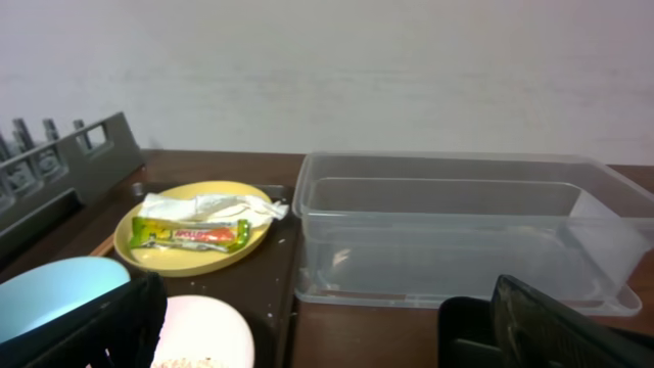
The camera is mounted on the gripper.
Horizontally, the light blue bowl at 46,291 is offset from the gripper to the left.
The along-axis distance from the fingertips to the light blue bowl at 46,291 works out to 15.3 cm.
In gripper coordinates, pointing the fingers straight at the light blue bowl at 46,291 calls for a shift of 25.0 cm left and 14.0 cm down.
